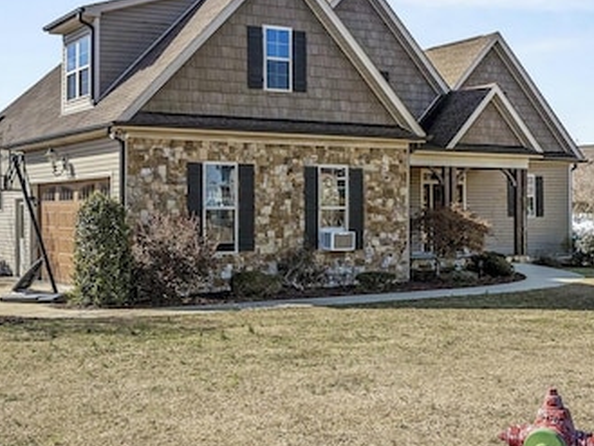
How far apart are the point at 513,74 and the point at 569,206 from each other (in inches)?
187

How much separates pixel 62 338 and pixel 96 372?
2.74 m

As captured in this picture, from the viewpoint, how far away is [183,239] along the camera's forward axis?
1615cm

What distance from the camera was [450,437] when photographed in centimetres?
705

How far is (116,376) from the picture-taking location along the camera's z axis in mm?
9283

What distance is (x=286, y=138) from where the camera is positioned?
60.7 feet

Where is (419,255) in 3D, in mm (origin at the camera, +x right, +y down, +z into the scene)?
(2970, 783, 21695)

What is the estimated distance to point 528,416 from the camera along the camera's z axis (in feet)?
25.6

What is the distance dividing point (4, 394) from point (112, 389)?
1.04m

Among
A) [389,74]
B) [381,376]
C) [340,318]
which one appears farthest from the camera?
[389,74]

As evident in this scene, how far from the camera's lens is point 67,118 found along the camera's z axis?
63.3 ft

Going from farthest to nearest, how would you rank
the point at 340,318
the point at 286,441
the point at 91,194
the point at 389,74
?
the point at 389,74 → the point at 91,194 → the point at 340,318 → the point at 286,441

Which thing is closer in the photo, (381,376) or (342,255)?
(381,376)

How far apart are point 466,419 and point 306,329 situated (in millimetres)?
5604

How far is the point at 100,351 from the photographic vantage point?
35.8 ft

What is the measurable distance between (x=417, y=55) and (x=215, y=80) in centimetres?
967

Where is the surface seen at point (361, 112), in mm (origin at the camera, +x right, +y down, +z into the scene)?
(1439, -2460, 19676)

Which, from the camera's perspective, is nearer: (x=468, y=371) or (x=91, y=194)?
(x=468, y=371)

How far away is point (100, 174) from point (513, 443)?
1417 centimetres

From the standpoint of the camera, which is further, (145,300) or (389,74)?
(389,74)

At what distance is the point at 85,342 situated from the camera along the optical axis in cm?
1167

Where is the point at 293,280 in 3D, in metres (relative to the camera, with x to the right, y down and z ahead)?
(-0.09, 1.21, 18.50)

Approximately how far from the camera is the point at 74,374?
30.8 ft
